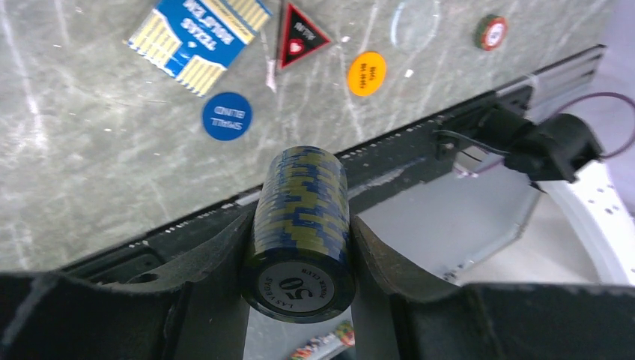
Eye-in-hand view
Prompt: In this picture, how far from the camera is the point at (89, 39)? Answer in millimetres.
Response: 229 millimetres.

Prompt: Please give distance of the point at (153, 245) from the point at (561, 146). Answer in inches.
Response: 19.7 inches.

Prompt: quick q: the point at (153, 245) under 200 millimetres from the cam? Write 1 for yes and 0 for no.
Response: 0

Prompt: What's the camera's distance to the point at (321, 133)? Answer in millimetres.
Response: 380 millimetres.

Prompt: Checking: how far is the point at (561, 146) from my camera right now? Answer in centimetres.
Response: 39.8 centimetres.

